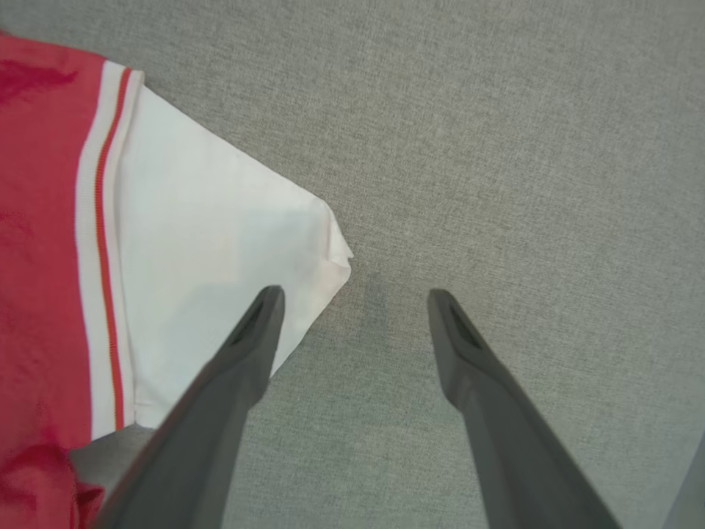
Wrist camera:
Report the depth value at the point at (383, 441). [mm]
196 millimetres

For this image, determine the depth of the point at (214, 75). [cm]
16.2 centimetres

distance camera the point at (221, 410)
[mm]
66 millimetres

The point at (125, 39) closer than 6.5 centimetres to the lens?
no

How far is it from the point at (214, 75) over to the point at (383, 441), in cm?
20.3 centimetres

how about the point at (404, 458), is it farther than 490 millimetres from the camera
no

